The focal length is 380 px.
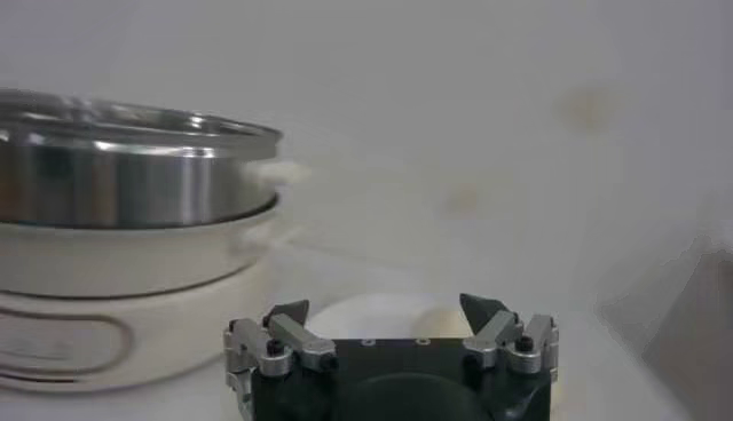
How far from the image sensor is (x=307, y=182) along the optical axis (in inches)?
26.20

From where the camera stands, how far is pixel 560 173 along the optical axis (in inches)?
23.57

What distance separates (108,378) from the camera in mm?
297

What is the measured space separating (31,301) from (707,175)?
2.681 feet

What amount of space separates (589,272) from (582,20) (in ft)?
1.292

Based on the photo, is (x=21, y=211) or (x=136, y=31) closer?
(x=21, y=211)

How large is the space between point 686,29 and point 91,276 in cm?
75.0

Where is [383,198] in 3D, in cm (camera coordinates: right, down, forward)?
(2.1, -2.8, 65.2)

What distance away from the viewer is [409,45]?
57.9 centimetres

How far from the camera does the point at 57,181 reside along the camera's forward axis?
247mm

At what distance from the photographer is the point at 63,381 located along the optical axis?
0.291 meters

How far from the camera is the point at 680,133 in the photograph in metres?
0.559

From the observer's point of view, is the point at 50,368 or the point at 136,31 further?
the point at 136,31

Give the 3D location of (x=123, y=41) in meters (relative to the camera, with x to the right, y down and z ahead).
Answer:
(-0.439, -0.307, 0.667)

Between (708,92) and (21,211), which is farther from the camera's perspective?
(708,92)

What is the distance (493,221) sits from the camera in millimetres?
636

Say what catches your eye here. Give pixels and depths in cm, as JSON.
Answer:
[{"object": "plate", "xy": [378, 310], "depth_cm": 48.4}]

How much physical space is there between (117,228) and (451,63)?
495mm
